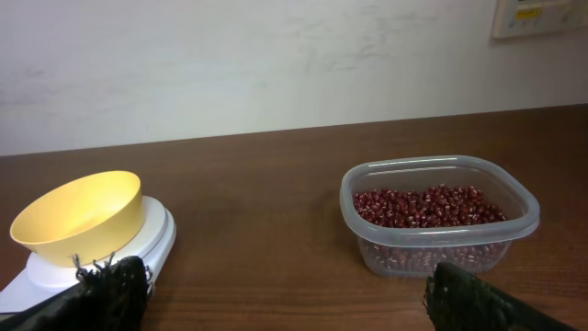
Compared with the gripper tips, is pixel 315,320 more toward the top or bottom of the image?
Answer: Bottom
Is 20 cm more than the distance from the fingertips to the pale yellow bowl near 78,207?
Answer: No
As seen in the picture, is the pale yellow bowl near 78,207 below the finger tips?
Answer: No
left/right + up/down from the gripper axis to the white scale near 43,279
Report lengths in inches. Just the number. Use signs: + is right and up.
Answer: [-9.5, -5.9]
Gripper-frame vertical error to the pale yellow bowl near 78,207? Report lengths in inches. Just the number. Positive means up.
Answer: -4.7
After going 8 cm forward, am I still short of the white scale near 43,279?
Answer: Yes
